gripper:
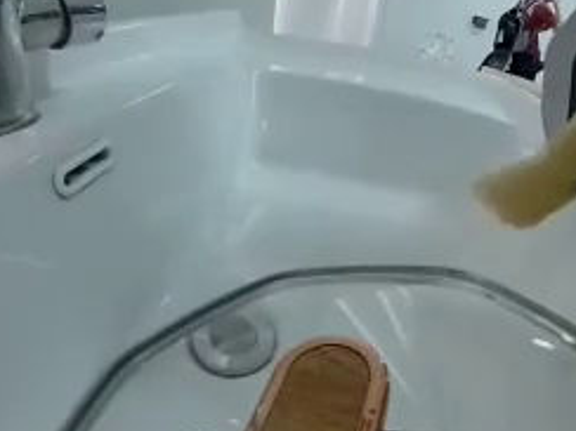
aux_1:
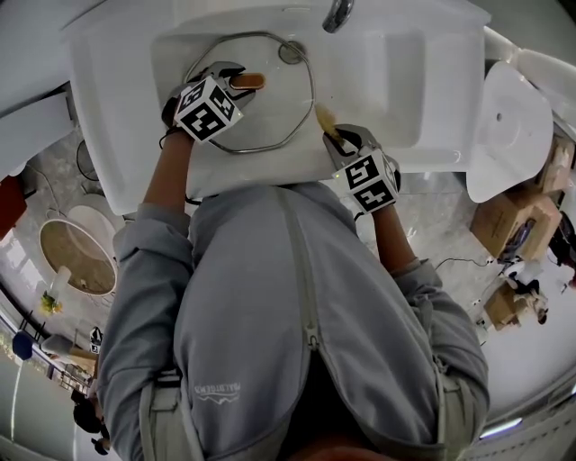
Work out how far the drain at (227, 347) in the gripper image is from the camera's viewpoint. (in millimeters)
252
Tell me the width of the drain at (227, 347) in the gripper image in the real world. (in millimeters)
65
